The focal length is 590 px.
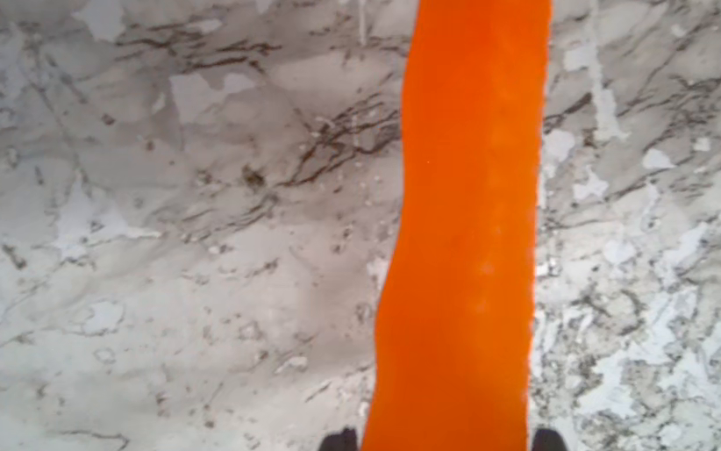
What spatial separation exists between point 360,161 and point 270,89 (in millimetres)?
26

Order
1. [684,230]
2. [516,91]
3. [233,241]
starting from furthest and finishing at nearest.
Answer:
1. [684,230]
2. [233,241]
3. [516,91]

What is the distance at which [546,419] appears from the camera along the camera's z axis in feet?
0.586

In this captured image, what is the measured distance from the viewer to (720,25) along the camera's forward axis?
5.37 inches

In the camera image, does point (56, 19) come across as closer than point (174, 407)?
Yes

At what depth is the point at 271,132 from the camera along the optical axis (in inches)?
5.14

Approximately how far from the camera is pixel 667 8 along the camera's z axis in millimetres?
133

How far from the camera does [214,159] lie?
13.1cm

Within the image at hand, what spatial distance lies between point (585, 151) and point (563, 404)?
0.239ft

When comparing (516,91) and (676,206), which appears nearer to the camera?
(516,91)

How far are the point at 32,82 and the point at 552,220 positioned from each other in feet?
0.398

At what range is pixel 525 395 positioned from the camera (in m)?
0.083

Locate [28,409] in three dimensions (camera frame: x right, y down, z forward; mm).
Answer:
(-73, 37, 148)

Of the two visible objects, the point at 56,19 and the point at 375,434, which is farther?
the point at 56,19

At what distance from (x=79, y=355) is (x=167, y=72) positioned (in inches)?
2.53

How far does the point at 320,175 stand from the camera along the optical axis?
0.447 feet

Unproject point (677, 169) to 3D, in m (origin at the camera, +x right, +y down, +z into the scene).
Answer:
(0.086, -0.014, 0.152)

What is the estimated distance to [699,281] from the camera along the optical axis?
16.8 cm

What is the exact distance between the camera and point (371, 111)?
132 millimetres

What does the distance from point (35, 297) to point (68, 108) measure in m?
0.040

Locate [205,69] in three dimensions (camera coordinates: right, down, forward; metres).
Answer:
(-0.032, -0.031, 0.123)

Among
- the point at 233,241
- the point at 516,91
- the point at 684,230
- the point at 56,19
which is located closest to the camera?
the point at 516,91

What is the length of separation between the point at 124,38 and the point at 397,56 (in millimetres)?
56
